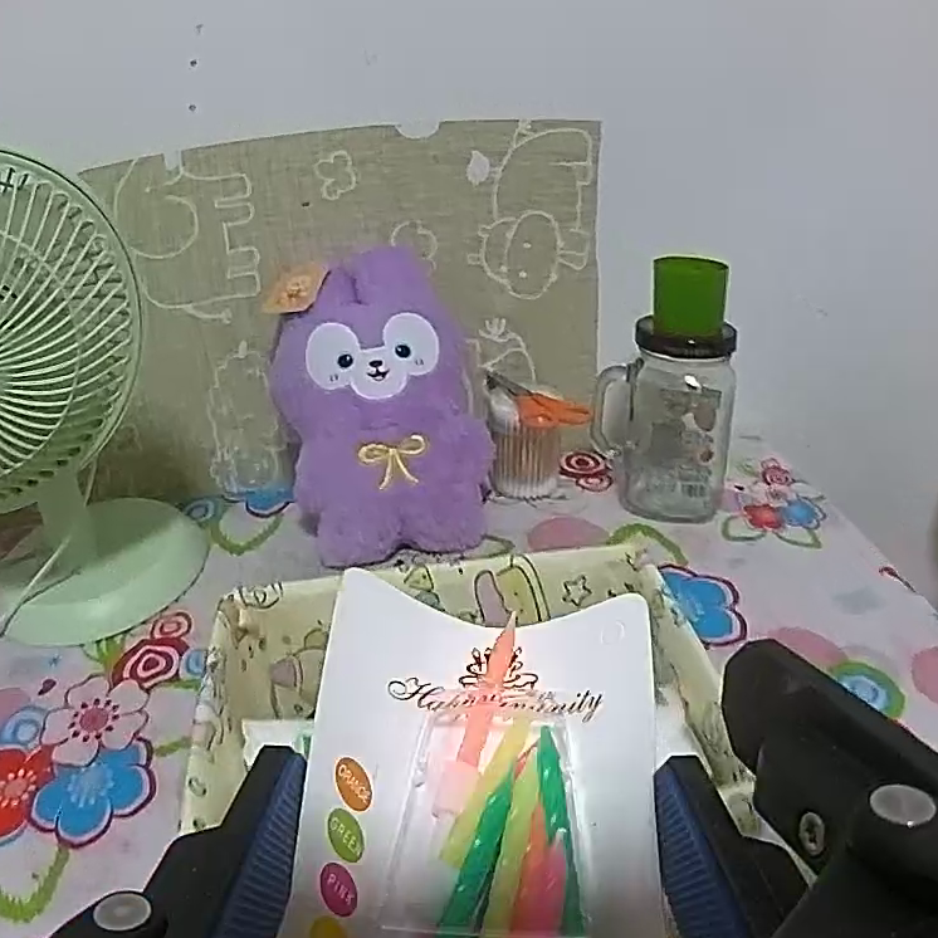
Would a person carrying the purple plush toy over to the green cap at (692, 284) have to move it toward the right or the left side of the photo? right
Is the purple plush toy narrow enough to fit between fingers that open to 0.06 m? nope
